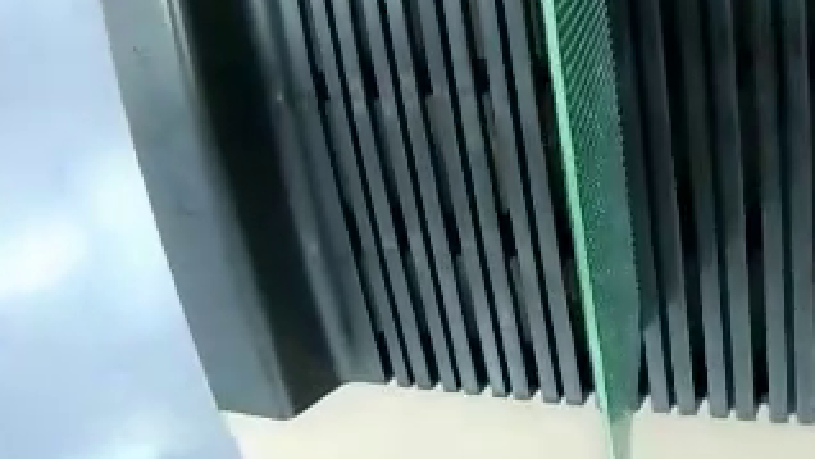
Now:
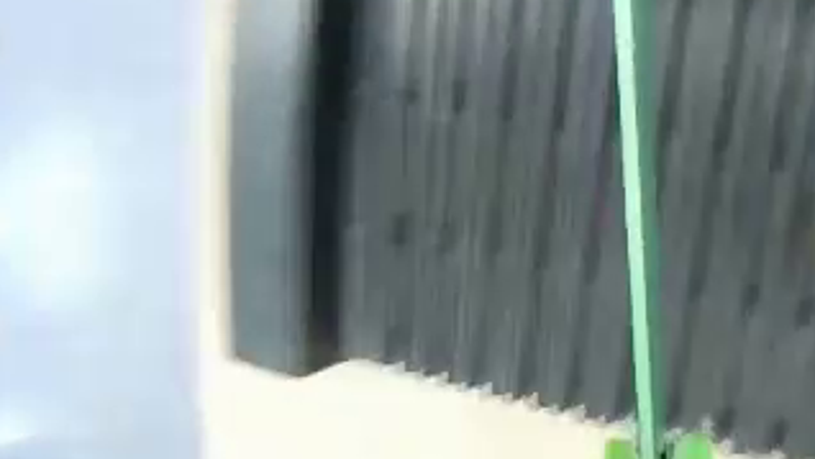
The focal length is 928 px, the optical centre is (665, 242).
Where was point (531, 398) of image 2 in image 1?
[538, 396]
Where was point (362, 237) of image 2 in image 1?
[320, 253]
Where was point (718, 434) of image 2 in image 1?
[757, 403]
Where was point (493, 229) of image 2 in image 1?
[449, 217]
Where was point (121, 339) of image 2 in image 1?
hidden
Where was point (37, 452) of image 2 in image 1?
out of view
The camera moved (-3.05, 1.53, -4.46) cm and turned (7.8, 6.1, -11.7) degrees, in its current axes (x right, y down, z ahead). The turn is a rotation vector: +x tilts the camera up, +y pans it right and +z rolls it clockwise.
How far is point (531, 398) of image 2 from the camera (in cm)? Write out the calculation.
In image 1: (538, 396)
Lens distortion: small
With the camera's turn undone = (538, 396) rotated by (-7.8, -6.1, 11.7) degrees = (387, 493)
Disparity in x = 387 - 531 = -144 px
Pixels from centre = 387 - 665 = -278 px
Depth = (focal length * move right - pixels from centre * move ahead) / disparity = (928 * (-3.05) - (-278) * (-4.46)) / (-144) = (-2830.4 - 1239.88) / (-144) = -4070.28 / (-144) = 28.3 cm
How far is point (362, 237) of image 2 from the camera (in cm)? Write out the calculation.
In image 1: (320, 253)
Lens distortion: too large to triangulate
Depth ~ 28.4 cm
